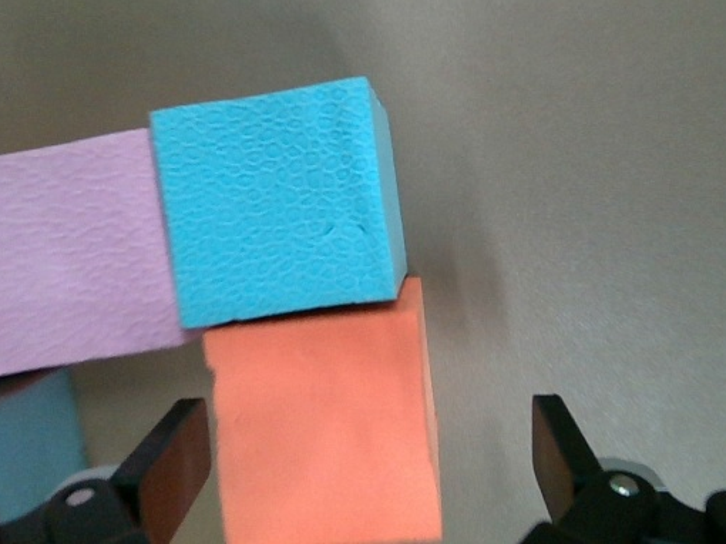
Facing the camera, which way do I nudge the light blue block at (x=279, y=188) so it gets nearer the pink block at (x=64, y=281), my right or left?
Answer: right
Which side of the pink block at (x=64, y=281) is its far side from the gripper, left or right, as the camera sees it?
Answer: left
